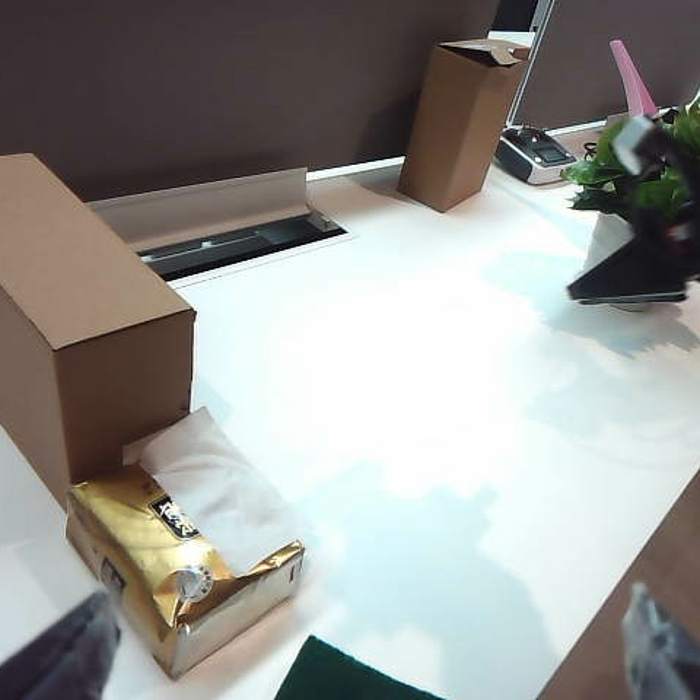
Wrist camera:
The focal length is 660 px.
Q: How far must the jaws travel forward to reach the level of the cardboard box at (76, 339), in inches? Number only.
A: 11.1
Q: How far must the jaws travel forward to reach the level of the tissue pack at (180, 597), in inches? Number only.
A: 8.6
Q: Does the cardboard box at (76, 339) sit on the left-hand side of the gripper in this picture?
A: yes
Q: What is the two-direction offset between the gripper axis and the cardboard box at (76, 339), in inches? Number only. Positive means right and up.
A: -8.1, -4.1
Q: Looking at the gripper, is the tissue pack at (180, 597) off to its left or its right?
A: left
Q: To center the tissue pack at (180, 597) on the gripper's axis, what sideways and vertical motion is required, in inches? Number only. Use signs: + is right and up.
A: -5.9, -9.9
